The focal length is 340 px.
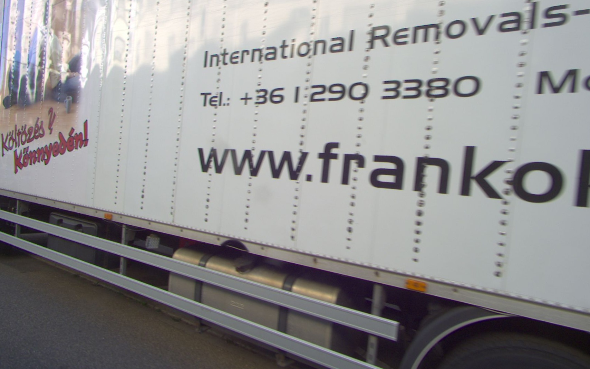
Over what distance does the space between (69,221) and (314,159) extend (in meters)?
3.10

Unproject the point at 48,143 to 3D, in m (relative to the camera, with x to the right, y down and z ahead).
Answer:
(-2.80, -0.45, 3.97)

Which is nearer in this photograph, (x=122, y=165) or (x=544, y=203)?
(x=544, y=203)

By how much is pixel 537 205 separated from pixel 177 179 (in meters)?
2.47

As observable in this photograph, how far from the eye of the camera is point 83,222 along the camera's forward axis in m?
3.72

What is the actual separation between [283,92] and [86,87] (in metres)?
2.43

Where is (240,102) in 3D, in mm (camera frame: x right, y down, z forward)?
(-408, -588, 2582)

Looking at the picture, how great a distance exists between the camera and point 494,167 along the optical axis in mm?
1698

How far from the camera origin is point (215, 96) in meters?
2.68

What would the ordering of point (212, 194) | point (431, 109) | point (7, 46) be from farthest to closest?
point (7, 46)
point (212, 194)
point (431, 109)

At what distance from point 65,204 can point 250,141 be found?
2542mm

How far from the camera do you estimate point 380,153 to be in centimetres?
202

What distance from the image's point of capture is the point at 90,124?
3526 mm

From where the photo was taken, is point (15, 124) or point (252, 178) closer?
point (252, 178)

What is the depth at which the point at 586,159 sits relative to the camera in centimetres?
152

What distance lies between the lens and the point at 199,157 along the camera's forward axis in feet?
9.04

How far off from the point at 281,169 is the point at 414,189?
85 cm

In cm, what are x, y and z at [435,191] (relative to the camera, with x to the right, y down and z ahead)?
(78, 4, 186)

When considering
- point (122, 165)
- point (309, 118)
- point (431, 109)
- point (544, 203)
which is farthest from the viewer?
point (122, 165)

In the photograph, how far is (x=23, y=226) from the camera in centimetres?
425

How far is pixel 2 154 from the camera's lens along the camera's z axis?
4.56 meters

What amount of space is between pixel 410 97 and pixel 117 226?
3.12 metres

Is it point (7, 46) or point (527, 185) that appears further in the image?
point (7, 46)
